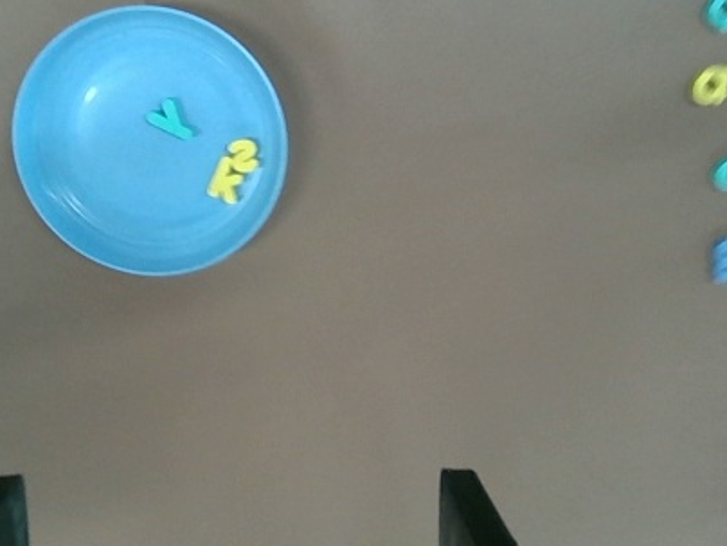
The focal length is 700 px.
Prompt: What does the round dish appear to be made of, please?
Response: Probably plastic

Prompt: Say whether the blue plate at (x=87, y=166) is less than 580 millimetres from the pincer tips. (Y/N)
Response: Y

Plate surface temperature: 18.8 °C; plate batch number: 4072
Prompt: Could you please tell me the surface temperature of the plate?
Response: 18.8 °C

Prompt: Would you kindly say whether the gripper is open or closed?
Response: The gripper appears to be open.

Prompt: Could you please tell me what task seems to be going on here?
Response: Sorting small letter pieces

